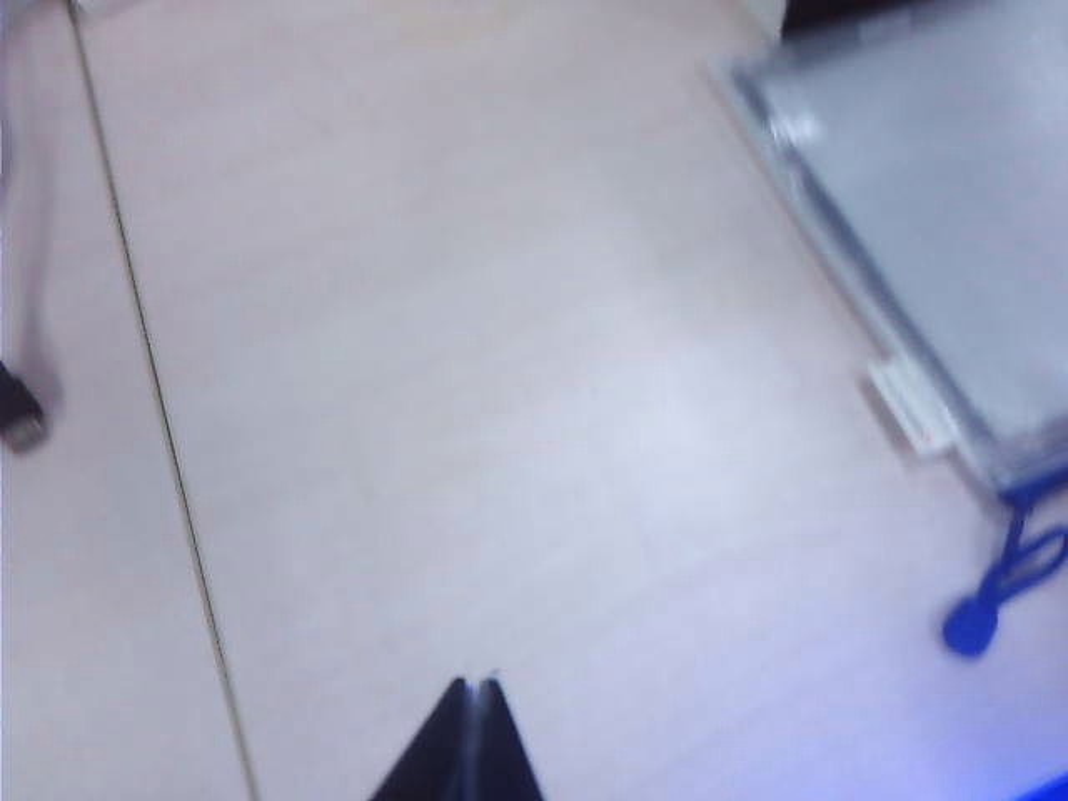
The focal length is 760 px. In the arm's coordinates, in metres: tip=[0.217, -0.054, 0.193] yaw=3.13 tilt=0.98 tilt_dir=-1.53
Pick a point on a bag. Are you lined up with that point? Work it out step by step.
Bag: at (935, 217)
Where the gripper would land if it went straight down: (553, 758)
Offset right in the image ≈ 0.161 m
Offset up in the image ≈ 0.216 m
Image right, in the arm's axes = (cos(yaw), sin(yaw)) = (cos(3.13), sin(3.13)) = (-1.000, 0.012)
Image up, in the arm's axes = (-sin(yaw), cos(yaw)) = (-0.012, -1.000)
Move = offset right × image right + offset up × image up = 0.161 × (-1.000, 0.012) + 0.216 × (-0.012, -1.000) = (-0.164, -0.214) m
Goal = tip + move = (0.217, -0.054) + (-0.164, -0.214) = (0.053, -0.268) m
Length of the move = √((-0.164)² + (-0.214)²) = 0.270 m
Lined up (within 0.02 m)? 0.270 ≥ 0.02, so no
